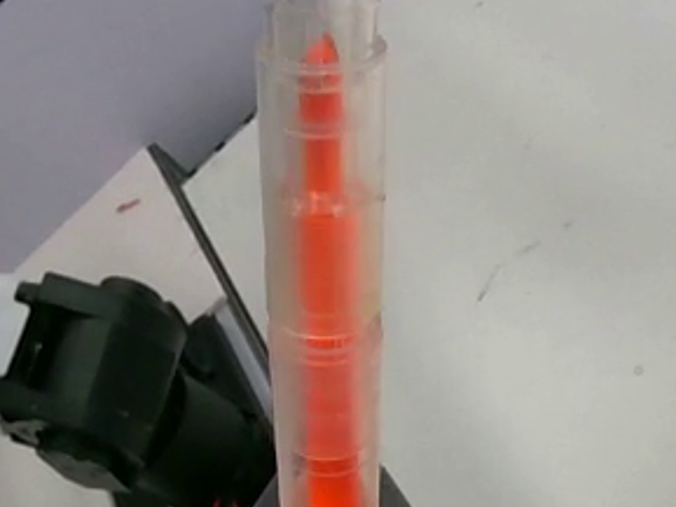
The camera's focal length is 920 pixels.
State how much farther from the camera the point at (x=574, y=29) is than the point at (x=153, y=452). (Unit: centimeters)

10.5 centimetres

Checking: how far is the point at (x=501, y=5) from the point at (x=24, y=232) in centimeters?

38.7 centimetres

Tell me how far into the scene the point at (x=501, y=5) sits, measured from the camera. (Unit: centimeters)

57.8 centimetres

I'm trying to tell which is farther from the camera, the point at (x=635, y=178) or the point at (x=24, y=232).

The point at (x=24, y=232)

What's the camera depth reading for the point at (x=118, y=269) in centimeters?

65.2 centimetres

